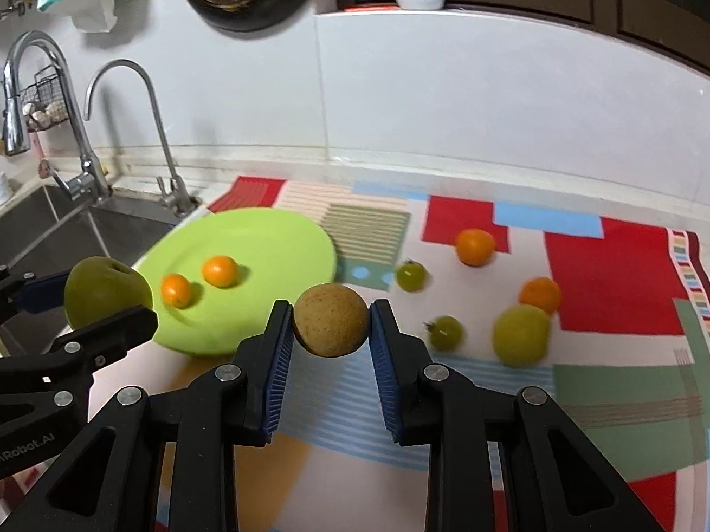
Pulled directly away from the camera, would the round brown fruit near (330, 321) lead the way ahead of the yellow-green apple?

no

Moving the round brown fruit near (330, 321) and the yellow-green apple only sideways so that one eclipses the other as seen from the camera, which gets eclipsed, the round brown fruit near (330, 321) or the yellow-green apple?

the yellow-green apple

Suppose the round brown fruit near (330, 321) stays put and the yellow-green apple is blown toward it. Would the yellow-green apple drift to the right in the photo?

no

When the round brown fruit near (330, 321) and the yellow-green apple are slid together sideways, which edge of the yellow-green apple makes contact, right or left?

left

